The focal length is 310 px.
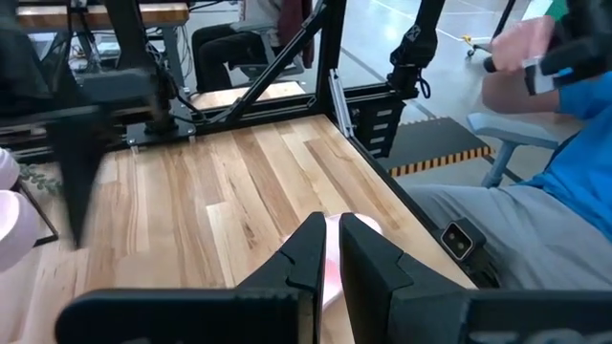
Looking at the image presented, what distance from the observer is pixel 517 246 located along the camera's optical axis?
0.715m

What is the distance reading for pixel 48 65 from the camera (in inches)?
7.88

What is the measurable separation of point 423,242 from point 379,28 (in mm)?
4086

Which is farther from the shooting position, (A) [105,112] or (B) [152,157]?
(B) [152,157]

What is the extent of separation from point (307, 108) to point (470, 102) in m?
2.725

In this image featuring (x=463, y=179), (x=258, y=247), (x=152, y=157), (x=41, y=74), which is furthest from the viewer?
(x=463, y=179)

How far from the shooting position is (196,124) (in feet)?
2.132

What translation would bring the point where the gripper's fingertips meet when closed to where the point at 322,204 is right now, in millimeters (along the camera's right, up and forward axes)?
(15, -31, 424)

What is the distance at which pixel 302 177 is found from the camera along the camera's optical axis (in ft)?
1.908

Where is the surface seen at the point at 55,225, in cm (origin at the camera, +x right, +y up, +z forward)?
(-38.2, -7.6, 46.4)

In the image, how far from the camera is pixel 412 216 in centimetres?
52.5

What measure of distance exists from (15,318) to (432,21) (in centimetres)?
89.9

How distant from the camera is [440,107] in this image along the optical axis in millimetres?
2799

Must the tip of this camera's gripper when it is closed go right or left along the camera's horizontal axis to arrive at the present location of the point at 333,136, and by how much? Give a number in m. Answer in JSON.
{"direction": "right", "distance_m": 0.046}

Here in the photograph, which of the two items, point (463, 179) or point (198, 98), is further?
point (463, 179)

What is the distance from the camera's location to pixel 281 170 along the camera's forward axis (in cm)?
59.2

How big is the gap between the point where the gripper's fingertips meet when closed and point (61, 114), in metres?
0.209

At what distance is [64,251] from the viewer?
430mm

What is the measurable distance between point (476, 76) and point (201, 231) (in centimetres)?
372.3

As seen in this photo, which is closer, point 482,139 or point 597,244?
point 597,244

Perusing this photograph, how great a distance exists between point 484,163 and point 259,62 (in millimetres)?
1762

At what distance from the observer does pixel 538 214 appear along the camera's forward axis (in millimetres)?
739

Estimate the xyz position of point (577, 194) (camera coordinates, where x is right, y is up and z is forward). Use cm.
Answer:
(63.7, -4.7, 72.6)

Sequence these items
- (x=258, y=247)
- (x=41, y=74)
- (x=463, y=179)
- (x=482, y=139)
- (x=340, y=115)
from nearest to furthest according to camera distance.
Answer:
1. (x=41, y=74)
2. (x=258, y=247)
3. (x=340, y=115)
4. (x=463, y=179)
5. (x=482, y=139)

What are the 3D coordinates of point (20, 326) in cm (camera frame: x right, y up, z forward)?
(-33.3, -17.6, 35.6)

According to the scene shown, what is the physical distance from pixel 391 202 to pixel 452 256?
0.435 ft

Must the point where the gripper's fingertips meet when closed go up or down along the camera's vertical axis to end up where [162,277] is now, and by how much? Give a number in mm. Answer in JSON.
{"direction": "down", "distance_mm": 119}
